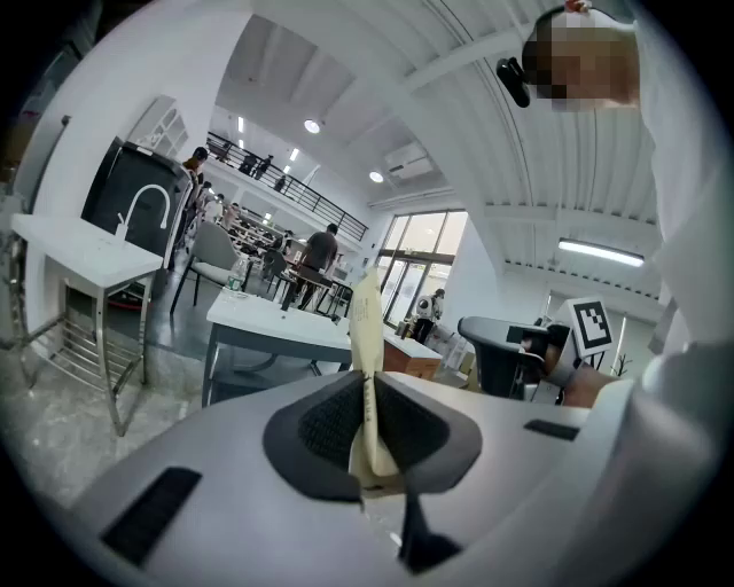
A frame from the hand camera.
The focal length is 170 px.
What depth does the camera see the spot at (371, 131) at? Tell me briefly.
The camera is 4.13 meters from the spot at (371, 131).
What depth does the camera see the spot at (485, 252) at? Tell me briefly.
3.75 meters.
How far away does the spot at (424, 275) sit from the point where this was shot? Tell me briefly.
Maybe 5.26 meters.
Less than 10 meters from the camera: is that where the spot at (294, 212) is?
Yep
